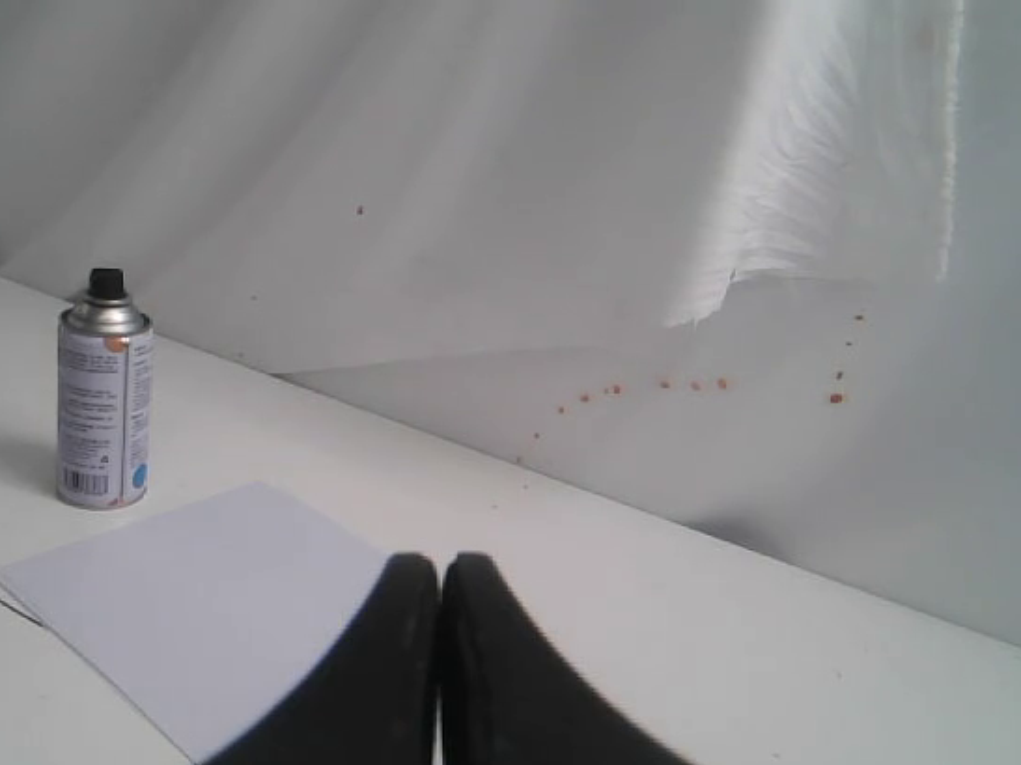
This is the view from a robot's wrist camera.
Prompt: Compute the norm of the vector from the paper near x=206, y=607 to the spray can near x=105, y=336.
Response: Close to 18.0 cm.

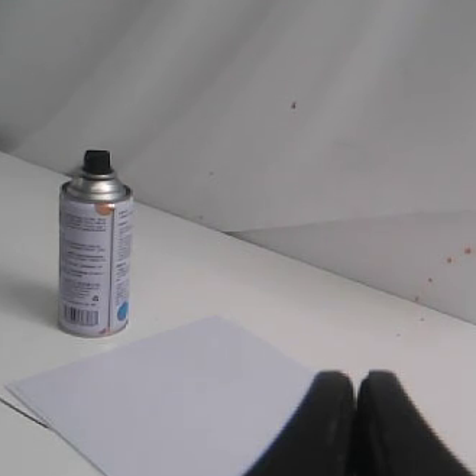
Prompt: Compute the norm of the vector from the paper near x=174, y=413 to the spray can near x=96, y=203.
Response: Close to 18.0 cm.

